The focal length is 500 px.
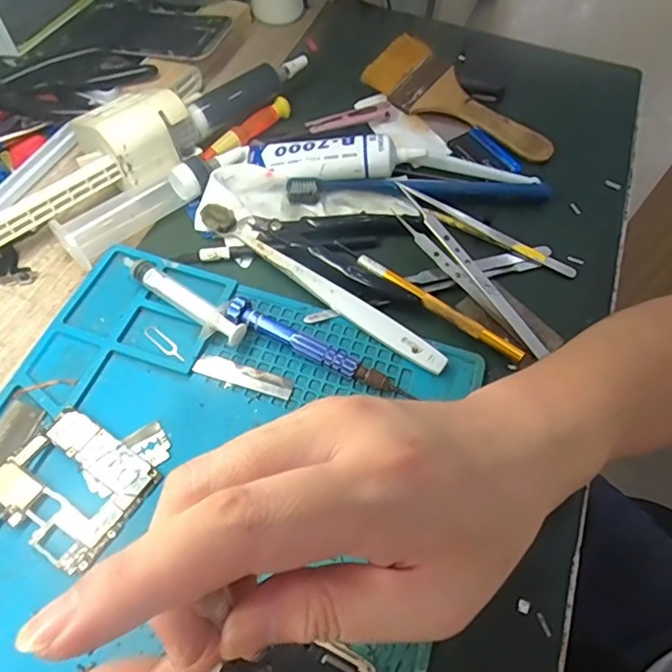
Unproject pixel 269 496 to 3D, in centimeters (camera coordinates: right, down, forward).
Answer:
(-1.6, 3.8, 11.8)

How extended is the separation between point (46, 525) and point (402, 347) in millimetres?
203

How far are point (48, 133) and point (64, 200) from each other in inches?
3.76

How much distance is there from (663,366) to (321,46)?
0.396 meters

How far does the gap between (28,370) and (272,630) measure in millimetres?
215

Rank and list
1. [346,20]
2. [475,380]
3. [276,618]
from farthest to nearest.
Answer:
[346,20] → [475,380] → [276,618]

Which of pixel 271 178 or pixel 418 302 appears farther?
pixel 271 178

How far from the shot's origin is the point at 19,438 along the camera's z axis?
0.264 m

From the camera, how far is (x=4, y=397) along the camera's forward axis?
0.272 m

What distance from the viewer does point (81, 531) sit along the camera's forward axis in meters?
0.240

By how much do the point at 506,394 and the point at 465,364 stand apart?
9.4 cm

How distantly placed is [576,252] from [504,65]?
22.2 centimetres

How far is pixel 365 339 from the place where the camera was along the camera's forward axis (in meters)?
0.305

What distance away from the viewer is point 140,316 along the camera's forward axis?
0.307 metres

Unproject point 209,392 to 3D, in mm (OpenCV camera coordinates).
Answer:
(-71, 32, 284)

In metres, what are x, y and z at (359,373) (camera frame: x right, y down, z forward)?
(0.013, 0.021, 0.286)

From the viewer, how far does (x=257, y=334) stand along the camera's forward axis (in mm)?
303

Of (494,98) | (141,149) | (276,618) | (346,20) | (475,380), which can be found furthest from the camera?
(346,20)

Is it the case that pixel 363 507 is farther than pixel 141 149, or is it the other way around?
pixel 141 149

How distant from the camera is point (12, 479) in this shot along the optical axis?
24.8cm

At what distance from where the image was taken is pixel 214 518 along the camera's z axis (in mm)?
113

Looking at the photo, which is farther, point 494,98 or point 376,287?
point 494,98

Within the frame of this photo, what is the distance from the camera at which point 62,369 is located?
0.282m
